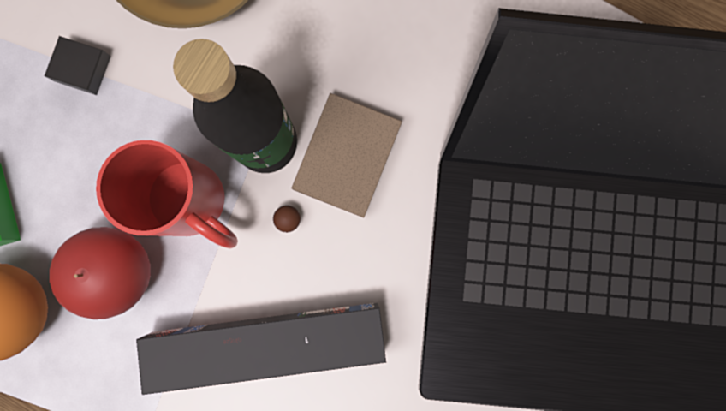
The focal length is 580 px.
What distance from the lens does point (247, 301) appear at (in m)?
0.53

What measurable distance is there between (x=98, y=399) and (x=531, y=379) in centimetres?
38.9

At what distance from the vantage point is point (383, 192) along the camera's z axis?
1.763 ft

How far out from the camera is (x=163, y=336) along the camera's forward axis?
19.06 inches

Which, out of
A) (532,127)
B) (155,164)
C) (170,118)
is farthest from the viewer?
(170,118)

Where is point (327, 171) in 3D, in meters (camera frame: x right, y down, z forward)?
(-0.032, -0.030, 0.516)

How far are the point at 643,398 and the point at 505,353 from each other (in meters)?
0.13

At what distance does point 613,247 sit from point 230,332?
349 millimetres

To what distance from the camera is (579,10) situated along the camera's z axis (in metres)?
0.55

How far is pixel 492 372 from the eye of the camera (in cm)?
51.7

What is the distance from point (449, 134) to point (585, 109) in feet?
0.36

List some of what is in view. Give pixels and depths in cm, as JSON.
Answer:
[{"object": "box", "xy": [260, 348], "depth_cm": 48.5}, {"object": "block", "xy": [77, 65], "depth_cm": 51.7}, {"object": "laptop", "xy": [582, 221], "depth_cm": 52.7}]

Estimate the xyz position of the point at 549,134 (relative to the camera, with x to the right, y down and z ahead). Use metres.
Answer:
(0.151, -0.057, 0.466)

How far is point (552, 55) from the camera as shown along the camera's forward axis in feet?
1.21

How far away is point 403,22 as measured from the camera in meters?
0.55

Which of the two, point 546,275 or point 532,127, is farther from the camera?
point 546,275

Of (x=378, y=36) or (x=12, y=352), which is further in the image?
(x=378, y=36)

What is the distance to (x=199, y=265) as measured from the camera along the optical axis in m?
0.53
